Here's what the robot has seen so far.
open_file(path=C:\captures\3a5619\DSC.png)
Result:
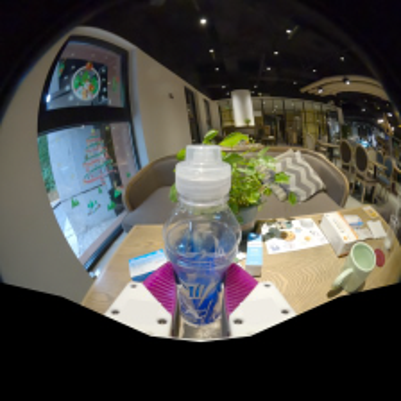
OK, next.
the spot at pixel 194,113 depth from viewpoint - 367.1 centimetres
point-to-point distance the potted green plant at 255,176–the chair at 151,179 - 125.6 centimetres
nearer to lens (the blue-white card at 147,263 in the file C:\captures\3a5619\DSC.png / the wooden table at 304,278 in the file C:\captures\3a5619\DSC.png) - the wooden table
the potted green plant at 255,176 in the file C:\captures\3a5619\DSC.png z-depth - 34.6 centimetres
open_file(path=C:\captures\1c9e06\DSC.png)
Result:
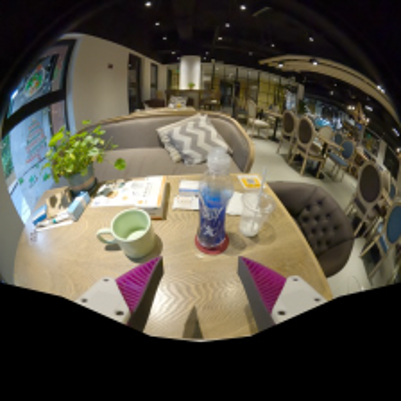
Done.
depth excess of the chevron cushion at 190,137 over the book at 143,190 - 71.2 centimetres
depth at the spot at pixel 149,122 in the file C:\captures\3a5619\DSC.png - 165.9 centimetres
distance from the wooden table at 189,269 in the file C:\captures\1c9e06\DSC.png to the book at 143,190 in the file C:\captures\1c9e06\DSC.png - 27.6 centimetres
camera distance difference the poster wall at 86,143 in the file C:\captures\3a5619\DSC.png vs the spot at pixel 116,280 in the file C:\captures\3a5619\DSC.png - 56.6 centimetres
